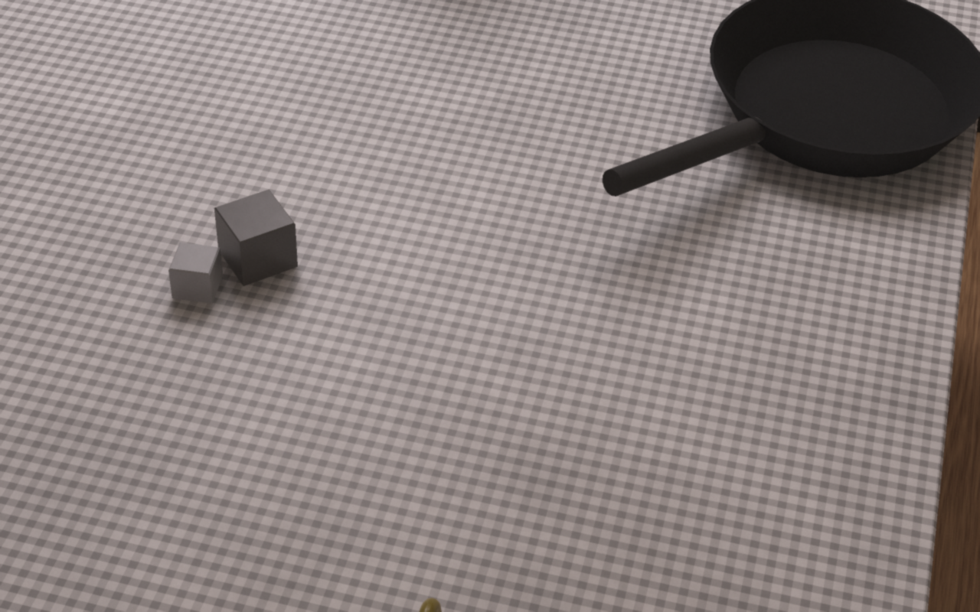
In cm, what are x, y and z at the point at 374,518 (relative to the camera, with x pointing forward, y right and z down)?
(121.7, -7.9, 14.5)

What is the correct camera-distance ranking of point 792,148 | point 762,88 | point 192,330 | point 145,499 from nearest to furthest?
point 145,499 → point 192,330 → point 792,148 → point 762,88

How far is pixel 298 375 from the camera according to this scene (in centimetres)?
131.0

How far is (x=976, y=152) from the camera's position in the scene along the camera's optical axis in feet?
8.624

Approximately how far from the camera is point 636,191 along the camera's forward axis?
4.826ft

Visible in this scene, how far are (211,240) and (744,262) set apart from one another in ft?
1.386

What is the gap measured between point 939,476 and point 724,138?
0.340 m

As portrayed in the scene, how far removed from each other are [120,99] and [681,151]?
48.9 cm

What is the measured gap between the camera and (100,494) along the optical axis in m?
1.224

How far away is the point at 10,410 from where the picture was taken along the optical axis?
1.276 m

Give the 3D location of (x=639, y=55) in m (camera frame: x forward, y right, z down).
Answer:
(1.606, 0.135, -0.226)

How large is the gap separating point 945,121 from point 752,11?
197mm

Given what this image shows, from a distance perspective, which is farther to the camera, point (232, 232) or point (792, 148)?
point (792, 148)

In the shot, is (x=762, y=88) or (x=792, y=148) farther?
(x=762, y=88)

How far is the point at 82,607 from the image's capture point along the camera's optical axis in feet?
3.794

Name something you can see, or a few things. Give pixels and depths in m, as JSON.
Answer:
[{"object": "cube", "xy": [195, 272], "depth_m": 1.339}]

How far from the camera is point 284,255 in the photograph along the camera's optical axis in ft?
4.514

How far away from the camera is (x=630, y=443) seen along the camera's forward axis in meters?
1.273
